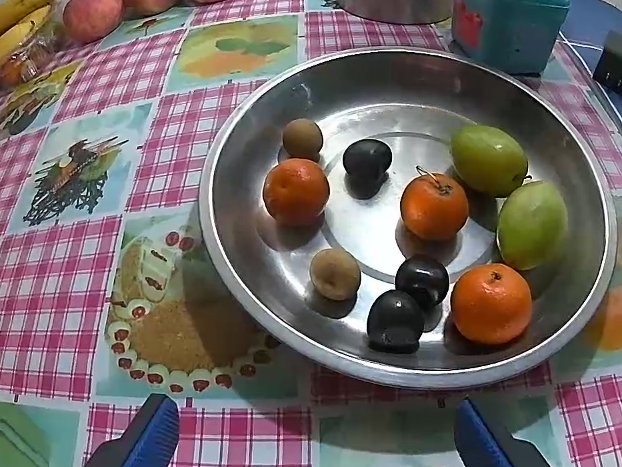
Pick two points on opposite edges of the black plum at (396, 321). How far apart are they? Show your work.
True size ≈ 2.6 cm
Edge pixels: (368, 316), (423, 326)
Apparent size = √((423 − 368)² + (326 − 316)²) = 56 px
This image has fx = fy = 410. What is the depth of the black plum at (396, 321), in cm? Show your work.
Depth = focal length × true size / apparent size = 410 × 2.6 / 56 = 19.0 cm
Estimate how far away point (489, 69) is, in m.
0.235
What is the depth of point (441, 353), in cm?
18.4
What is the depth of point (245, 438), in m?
0.183
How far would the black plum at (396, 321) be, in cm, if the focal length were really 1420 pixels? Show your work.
Depth = focal length × true size / apparent size = 1420 × 2.6 / 56 = 65.9 cm
